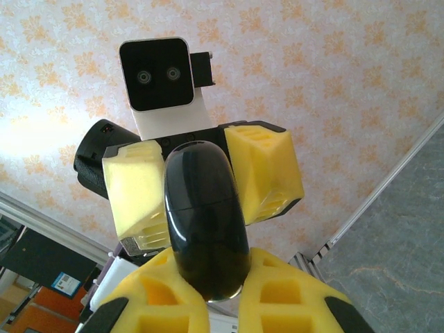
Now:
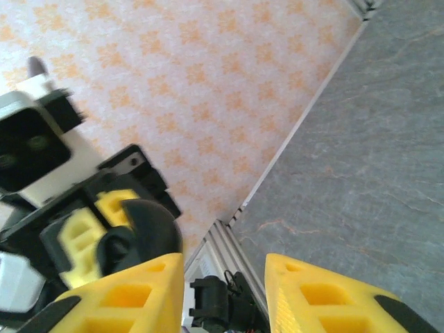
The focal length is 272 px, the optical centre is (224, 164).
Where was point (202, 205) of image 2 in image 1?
[285, 235]
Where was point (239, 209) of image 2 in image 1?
[326, 246]
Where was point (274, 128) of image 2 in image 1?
[375, 160]
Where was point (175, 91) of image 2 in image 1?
[271, 113]
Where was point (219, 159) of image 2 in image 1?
[309, 187]
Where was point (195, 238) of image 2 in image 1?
hidden
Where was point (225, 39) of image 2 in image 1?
[330, 62]
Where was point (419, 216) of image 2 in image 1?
out of view
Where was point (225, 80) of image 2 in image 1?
[325, 105]
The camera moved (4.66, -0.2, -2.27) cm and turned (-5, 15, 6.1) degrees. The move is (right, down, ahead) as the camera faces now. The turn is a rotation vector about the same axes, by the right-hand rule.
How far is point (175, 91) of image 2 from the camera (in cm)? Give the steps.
Same point in image 1: (271, 113)
Lens distortion: small
Without the rotation = (271, 113) rotated by (5, -15, -6.1) degrees = (193, 87)
Parallax in x = 193 - 175 = 18 px
Pixels from centre = 193 - 224 = -31 px
Depth = (focal length * move right - pixels from centre * move ahead) / parallax = (272 * 4.66 - (-31) * (-2.27)) / 18 = (1267.52 - 70.37) / 18 = 1197.15 / 18 = 66.5 cm
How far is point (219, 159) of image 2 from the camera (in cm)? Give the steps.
Same point in image 1: (309, 187)
Lens distortion: small
Without the rotation = (309, 187) rotated by (5, -15, -6.1) degrees = (236, 158)
Parallax in x = 236 - 219 = 17 px
Pixels from centre = 236 - 224 = 12 px
Depth = (focal length * move right - pixels from centre * move ahead) / parallax = (272 * 4.66 - 12 * (-2.27)) / 17 = (1267.52 - (-27.24)) / 17 = 1294.76 / 17 = 76.2 cm
